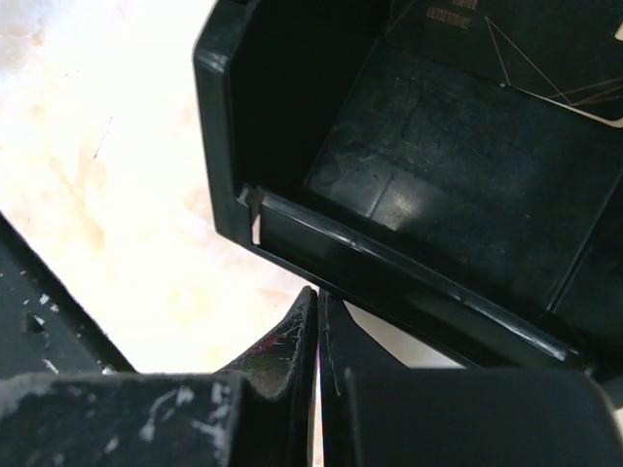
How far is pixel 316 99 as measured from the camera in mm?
137

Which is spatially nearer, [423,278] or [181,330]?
[423,278]

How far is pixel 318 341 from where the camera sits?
0.334 ft

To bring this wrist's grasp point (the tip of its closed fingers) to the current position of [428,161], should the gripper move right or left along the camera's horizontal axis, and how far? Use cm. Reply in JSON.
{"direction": "right", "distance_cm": 3.9}

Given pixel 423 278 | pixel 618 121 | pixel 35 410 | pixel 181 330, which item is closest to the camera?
pixel 35 410

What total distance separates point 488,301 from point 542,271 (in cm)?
5.1

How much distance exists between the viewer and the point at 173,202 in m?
0.176

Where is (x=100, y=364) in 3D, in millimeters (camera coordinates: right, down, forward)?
(-88, 55, 180)

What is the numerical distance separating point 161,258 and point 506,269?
0.134m

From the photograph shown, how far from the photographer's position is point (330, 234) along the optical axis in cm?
11.4

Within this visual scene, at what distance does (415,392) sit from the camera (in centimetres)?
3.2

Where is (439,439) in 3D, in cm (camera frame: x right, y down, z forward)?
(0.9, 1.5, 3.0)

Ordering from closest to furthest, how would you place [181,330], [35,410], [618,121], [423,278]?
[35,410], [423,278], [618,121], [181,330]

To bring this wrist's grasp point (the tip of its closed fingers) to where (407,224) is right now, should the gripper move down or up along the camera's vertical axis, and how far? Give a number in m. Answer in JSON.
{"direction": "up", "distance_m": 0.025}

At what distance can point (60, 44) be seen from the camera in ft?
0.634

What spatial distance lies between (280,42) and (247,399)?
0.091 metres

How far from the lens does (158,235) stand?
0.583 ft

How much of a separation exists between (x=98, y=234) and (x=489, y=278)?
159 millimetres

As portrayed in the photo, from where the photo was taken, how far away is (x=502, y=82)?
14.4 cm

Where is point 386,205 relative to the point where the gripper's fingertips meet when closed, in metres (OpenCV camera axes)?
(0.024, -0.032, 0.005)

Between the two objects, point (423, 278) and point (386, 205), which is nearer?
point (423, 278)

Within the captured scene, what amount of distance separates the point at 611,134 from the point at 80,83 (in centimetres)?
21.3

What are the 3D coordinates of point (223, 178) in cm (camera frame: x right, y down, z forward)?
(-2.4, -1.5, 11.7)

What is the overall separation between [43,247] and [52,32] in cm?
9.7

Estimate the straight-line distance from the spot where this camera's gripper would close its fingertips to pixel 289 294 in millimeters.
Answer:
19

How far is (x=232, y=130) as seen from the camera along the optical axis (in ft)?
0.341

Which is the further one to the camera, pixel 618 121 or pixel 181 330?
pixel 181 330
